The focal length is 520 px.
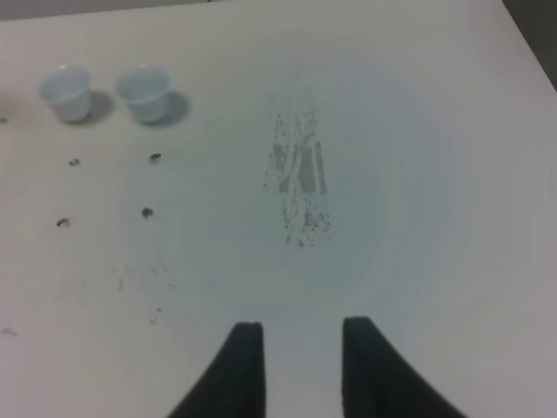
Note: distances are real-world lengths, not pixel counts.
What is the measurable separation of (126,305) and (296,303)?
5.09 inches

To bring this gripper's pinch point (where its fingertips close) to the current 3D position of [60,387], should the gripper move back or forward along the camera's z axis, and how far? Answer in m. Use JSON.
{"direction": "back", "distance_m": 0.028}

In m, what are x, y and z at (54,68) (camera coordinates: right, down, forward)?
(-0.254, -0.164, 0.604)

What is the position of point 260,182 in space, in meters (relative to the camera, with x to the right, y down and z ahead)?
(-0.015, -0.027, 0.474)

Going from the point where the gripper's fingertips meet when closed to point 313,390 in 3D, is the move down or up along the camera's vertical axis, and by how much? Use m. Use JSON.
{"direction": "down", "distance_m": 0.089}

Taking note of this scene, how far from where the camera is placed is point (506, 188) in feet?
1.498

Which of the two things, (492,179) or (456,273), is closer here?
(456,273)

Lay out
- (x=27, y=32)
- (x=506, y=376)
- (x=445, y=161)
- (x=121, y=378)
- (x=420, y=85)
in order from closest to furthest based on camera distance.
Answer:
(x=506, y=376), (x=121, y=378), (x=445, y=161), (x=420, y=85), (x=27, y=32)

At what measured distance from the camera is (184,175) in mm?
485

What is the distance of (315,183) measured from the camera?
47.0 cm

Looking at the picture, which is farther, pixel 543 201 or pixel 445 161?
pixel 445 161

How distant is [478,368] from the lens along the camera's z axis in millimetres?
358

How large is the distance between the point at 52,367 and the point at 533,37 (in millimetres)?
641

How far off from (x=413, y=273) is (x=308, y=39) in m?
0.330

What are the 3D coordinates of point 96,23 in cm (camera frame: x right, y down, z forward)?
(-22.5, -23.6, 66.1)

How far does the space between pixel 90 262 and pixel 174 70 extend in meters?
0.259

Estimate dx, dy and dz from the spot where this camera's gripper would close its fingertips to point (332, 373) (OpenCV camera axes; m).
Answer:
(0.034, 0.079, 0.239)

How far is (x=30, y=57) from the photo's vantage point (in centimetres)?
62.2

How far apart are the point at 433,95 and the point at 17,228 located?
1.358ft

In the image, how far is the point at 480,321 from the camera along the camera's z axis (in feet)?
1.245

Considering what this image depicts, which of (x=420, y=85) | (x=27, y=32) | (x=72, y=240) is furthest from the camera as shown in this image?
(x=27, y=32)

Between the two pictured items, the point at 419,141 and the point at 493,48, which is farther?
the point at 493,48

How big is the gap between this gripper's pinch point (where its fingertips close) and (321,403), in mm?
248

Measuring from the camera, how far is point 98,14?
0.674 meters

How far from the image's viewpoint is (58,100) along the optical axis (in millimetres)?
522

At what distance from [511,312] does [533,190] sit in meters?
0.126

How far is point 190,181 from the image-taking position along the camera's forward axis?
0.479 metres
